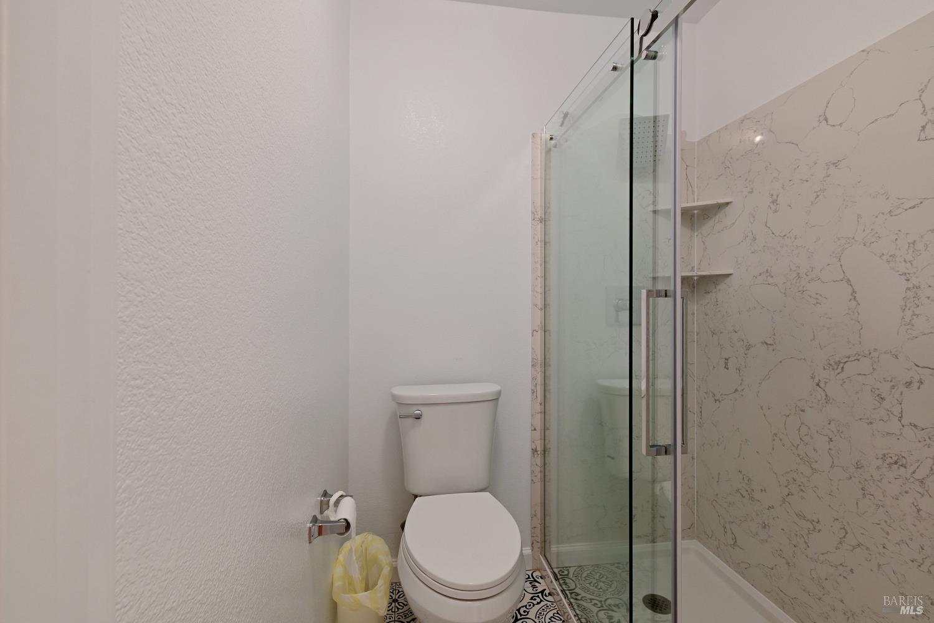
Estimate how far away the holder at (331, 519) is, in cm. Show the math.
Edge pixels: (326, 489), (326, 536)
Actual size: about 12.2 cm
Size in pixels = 536 - 489 = 47 px
Focal length: about 390 px
Depth = focal length * actual size / size in pixels = 390 * 12.2 / 47 = 101.2 cm
